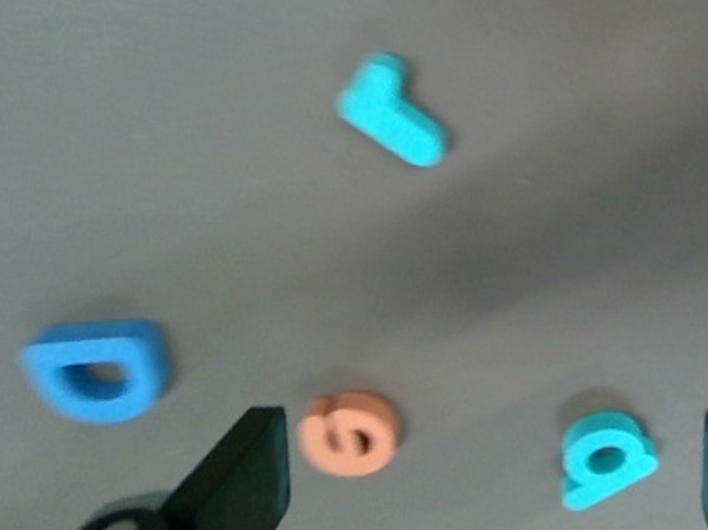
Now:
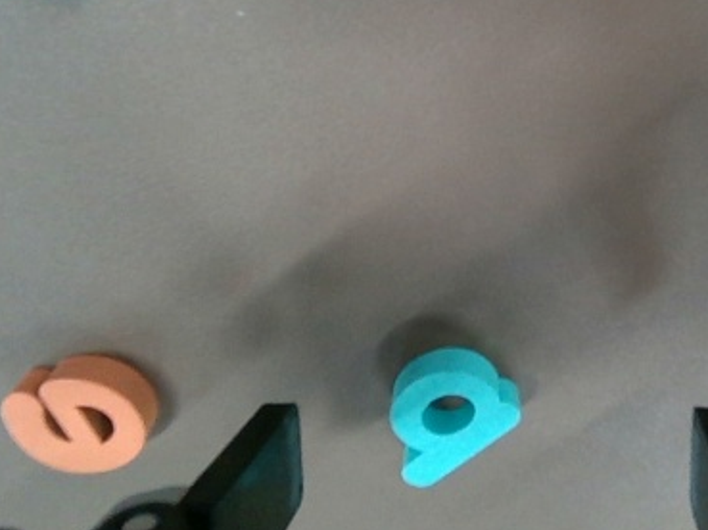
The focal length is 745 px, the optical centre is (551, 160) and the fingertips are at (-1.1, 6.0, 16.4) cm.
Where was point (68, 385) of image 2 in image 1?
[350, 413]
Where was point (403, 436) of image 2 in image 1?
[570, 473]
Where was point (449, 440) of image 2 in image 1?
[604, 478]
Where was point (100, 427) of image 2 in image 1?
[362, 444]
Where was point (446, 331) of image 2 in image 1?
[609, 399]
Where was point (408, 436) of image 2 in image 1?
[573, 473]
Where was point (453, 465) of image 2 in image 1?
[604, 495]
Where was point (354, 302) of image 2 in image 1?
[550, 373]
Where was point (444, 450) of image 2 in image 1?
[598, 484]
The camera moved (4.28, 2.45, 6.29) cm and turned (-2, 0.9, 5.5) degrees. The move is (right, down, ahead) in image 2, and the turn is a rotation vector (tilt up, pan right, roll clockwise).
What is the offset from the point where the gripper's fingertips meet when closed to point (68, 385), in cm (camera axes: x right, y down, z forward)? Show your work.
Same point in image 1: (350, 413)
Lens distortion: small
Without the rotation = (350, 413) rotated by (2, -0.9, -5.5) degrees = (364, 404)
Shift in x = 364 - 68 = 296 px
Pixels from centre = 364 - 551 = -187 px
Depth = (focal length * move right - pixels from centre * move ahead) / shift = (745 * 4.28 - (-187) * 6.29) / 296 = (3188.6 - (-1176.23)) / 296 = 4364.83 / 296 = 14.7 cm
Right of the camera = (x - centre x) * depth / focal length = (68 - 551) * 14.7 / 745 = -9.5 cm
Down from the camera = (y - centre y) * depth / focal length = (385 - 160) * 14.7 / 745 = 4.4 cm
Offset = (right, down, depth) - fingertips = (-9.5, 4.4, 14.7) - (-1.1, 6.0, 16.4) = (-8.4, -1.6, -1.7) cm
Is that point where the fingertips would close? no
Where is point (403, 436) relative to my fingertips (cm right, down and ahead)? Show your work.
Same point in image 1: (570, 473)
Lens distortion: small
Without the rotation = (570, 473) rotated by (2, -0.9, -5.5) degrees = (586, 440)
Shift in x = 586 - 403 = 183 px
Pixels from centre = 586 - 551 = 35 px
Depth = (focal length * move right - pixels from centre * move ahead) / shift = (745 * 4.28 - 35 * 6.29) / 183 = (3188.6 - 220.15) / 183 = 2968.45 / 183 = 16.2 cm
Right of the camera = (x - centre x) * depth / focal length = (403 - 551) * 16.2 / 745 = -3.2 cm
Down from the camera = (y - centre y) * depth / focal length = (436 - 160) * 16.2 / 745 = 6.0 cm
Offset = (right, down, depth) - fingertips = (-3.2, 6.0, 16.2) - (-1.1, 6.0, 16.4) = (-2.1, 0.0, -0.2) cm
Is that point where the fingertips would close? maybe
